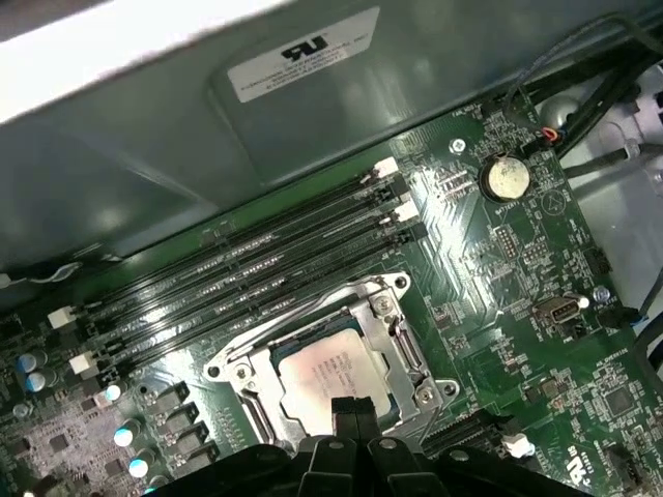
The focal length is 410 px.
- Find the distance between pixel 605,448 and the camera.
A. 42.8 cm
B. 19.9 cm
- B.
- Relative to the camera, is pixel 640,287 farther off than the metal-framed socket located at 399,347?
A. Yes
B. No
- A.
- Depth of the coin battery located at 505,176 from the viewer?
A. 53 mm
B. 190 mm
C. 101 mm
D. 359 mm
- B.
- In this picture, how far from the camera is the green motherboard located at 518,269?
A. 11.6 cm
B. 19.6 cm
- B.
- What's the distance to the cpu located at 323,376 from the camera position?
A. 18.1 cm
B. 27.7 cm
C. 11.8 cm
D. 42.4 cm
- A.
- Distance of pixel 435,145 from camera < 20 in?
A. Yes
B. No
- A.
